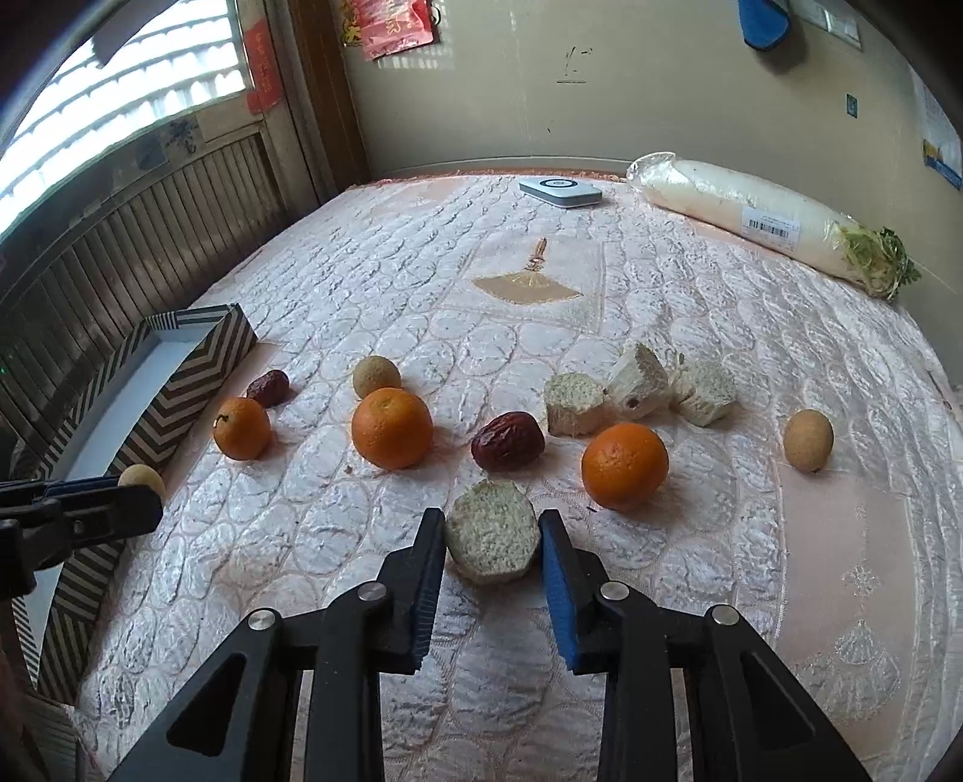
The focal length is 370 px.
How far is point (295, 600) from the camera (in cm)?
12.1
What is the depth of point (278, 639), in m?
0.062
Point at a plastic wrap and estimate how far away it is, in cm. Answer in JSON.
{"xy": [767, 213], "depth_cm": 22.2}
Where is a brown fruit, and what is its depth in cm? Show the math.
Location: (510, 441)
Endpoints: (474, 459), (539, 426)
Span in the image = sqrt((539 - 474)^2 + (459 - 426)^2) = 73 px
Physical span: about 2.8 cm
Distance = focal length * physical span / span in the image = 370 * 2.8 / 73 = 14.2 cm
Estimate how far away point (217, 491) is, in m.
0.159
